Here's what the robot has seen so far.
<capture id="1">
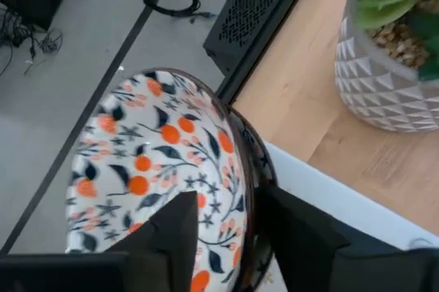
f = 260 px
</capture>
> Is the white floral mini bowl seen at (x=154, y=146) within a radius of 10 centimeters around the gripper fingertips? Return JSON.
{"result": true}
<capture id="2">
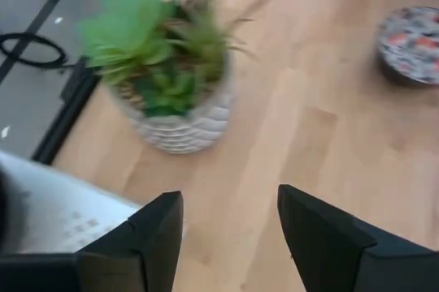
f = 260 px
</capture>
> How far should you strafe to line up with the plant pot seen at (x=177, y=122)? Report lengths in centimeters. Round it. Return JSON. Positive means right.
{"right_cm": -3}
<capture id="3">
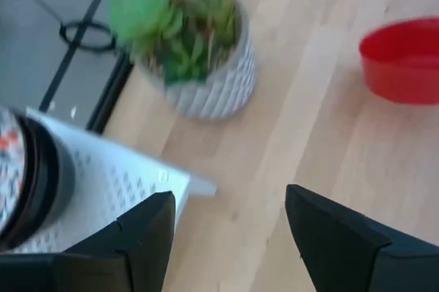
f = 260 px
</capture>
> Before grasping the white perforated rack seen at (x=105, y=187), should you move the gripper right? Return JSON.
{"result": false}
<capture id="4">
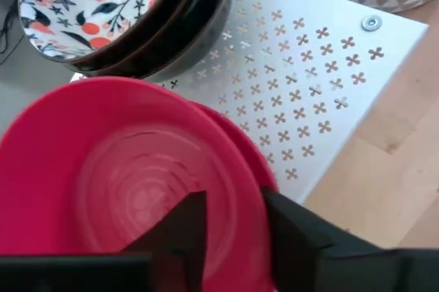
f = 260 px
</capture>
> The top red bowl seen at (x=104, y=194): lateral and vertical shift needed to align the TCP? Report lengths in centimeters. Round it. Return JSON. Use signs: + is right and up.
{"right_cm": -6, "up_cm": -1}
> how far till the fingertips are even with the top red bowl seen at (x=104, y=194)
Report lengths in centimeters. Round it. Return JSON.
{"result_cm": 1}
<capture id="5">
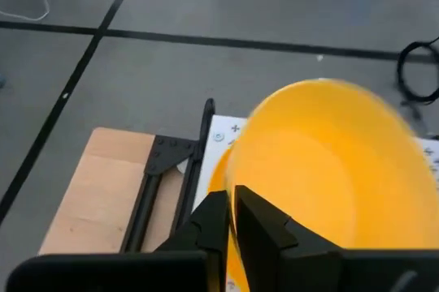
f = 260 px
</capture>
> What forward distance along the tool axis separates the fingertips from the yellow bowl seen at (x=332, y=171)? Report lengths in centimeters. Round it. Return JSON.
{"result_cm": 4}
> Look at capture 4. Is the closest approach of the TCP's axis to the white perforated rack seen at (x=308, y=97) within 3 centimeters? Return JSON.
{"result": false}
